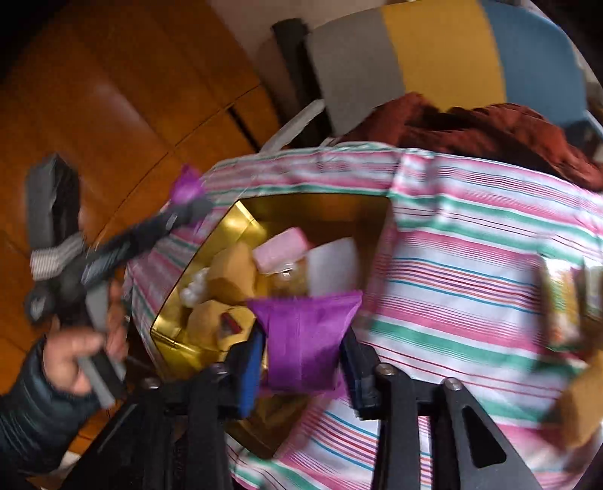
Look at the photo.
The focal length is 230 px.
Q1. Determine whether the pink bar seen at 283,248 is positioned at a distance of less than 500mm from the camera. Yes or no?
A1. Yes

Q2. What is the depth value of the spot at pixel 168,180?
A2. 893mm

Q3. how far is it the white block seen at 332,267 to the pink bar seen at 283,248
A3. 74mm

Q4. The spot at pixel 359,264: more than 100mm from the lens or not? Yes or no?
A4. Yes

